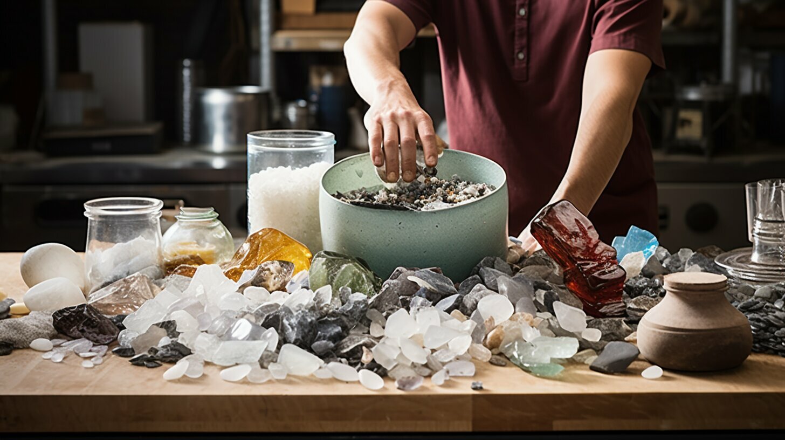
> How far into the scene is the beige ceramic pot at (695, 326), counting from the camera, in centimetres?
161 cm
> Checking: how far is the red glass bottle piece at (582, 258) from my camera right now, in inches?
71 in
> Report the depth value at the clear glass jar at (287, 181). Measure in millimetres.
2010 mm
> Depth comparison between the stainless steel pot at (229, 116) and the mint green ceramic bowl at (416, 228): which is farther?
The stainless steel pot
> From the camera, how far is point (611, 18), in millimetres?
2341 mm
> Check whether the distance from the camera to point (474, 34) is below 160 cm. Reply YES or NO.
NO
